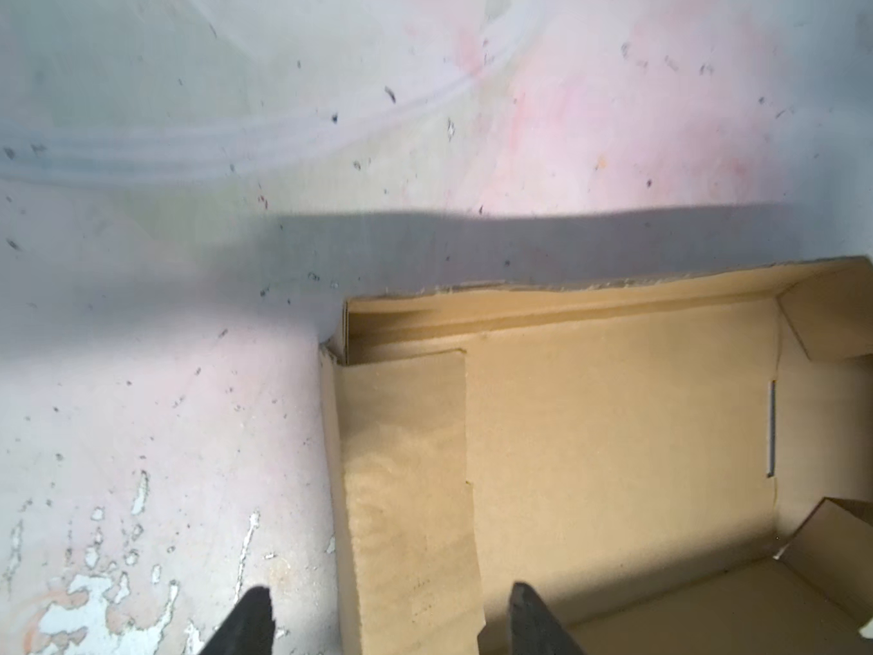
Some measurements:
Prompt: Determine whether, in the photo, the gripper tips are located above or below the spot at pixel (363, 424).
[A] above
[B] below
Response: [B] below

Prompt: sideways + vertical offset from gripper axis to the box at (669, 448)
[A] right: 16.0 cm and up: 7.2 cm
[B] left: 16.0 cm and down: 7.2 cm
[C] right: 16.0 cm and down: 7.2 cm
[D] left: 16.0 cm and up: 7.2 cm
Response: [C] right: 16.0 cm and down: 7.2 cm

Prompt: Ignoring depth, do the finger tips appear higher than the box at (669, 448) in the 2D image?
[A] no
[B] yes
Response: [A] no

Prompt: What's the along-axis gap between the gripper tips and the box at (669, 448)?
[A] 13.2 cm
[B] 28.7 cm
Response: [A] 13.2 cm

